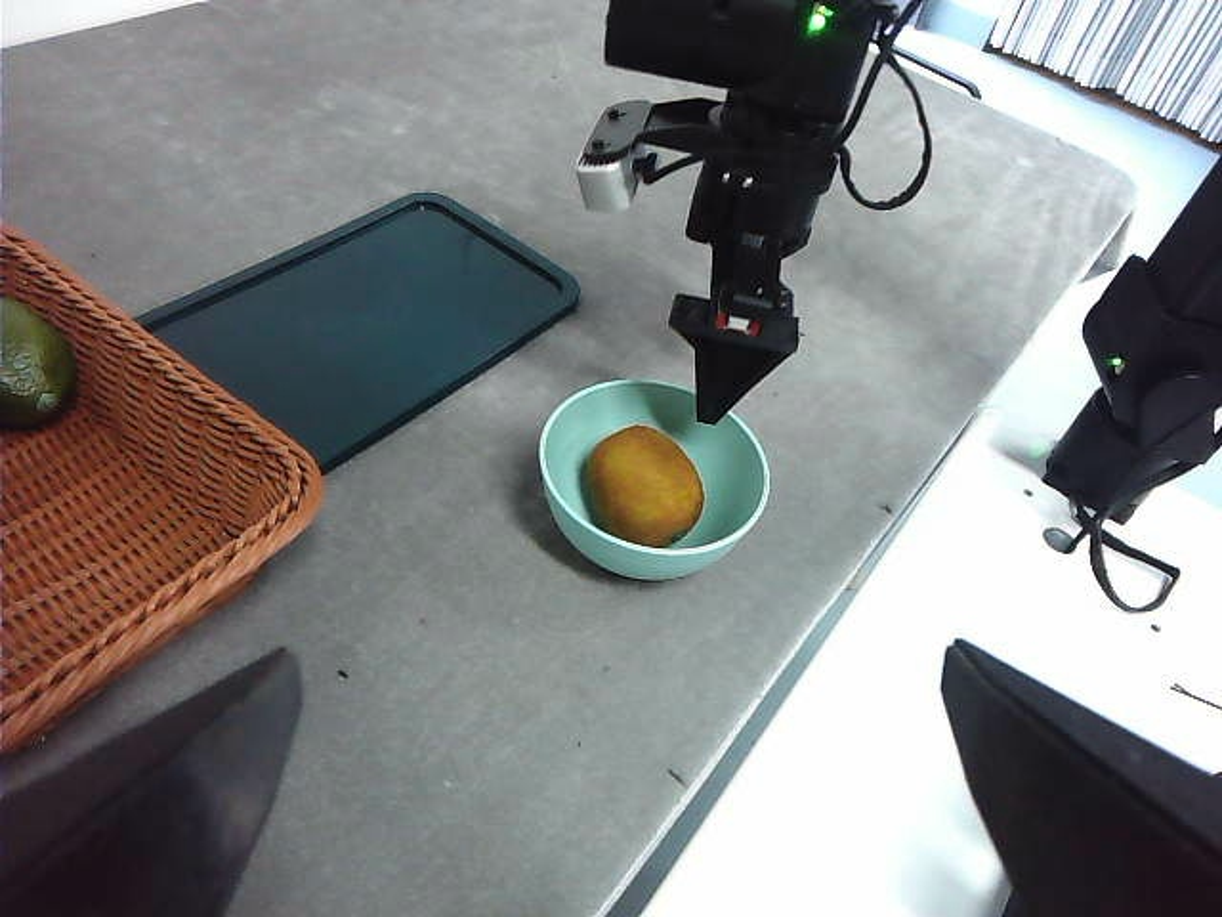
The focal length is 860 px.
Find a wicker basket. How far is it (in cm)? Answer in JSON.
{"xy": [149, 501], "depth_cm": 43.0}
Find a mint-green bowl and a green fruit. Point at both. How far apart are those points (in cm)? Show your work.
Mint-green bowl: pixel (728, 453), depth: about 47.6 cm
Green fruit: pixel (35, 354), depth: about 42.2 cm
Offset in the image plane: about 34.6 cm
Depth offset = 47.6 - 42.2 = 5.4 cm
Straight-line distance = sqrt(offset in the image plane^2 + depth offset^2) = sqrt(34.6^2 + 5.4^2) = 35.0 cm
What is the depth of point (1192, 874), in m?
0.075
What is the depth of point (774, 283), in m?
0.425
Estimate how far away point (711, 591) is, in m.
0.460
